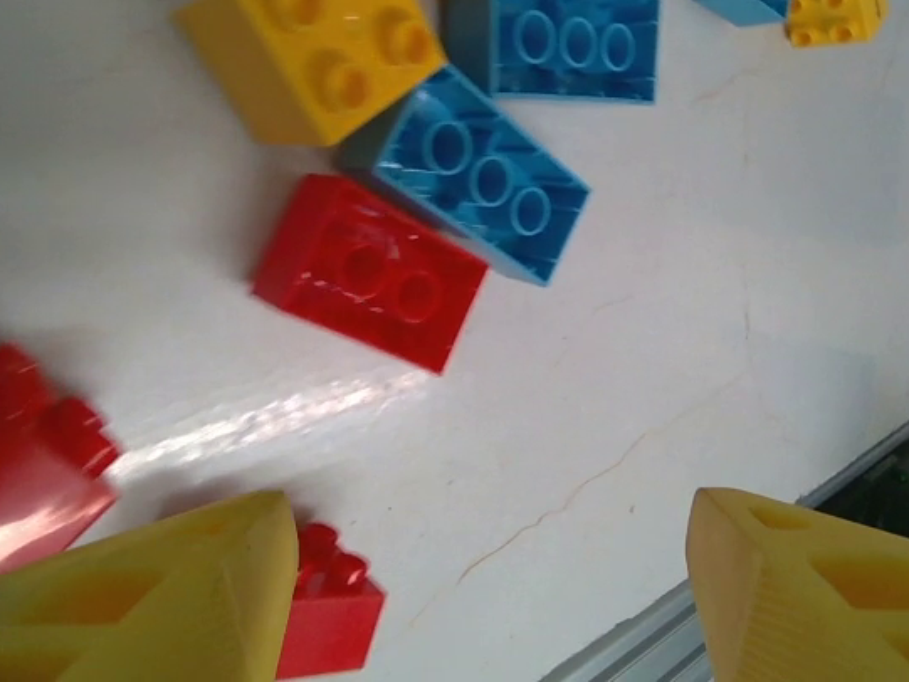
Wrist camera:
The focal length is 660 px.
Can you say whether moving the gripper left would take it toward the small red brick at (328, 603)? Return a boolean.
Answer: true
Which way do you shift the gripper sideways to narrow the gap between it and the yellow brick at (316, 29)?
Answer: left
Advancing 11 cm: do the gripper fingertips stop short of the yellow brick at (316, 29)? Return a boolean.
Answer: false
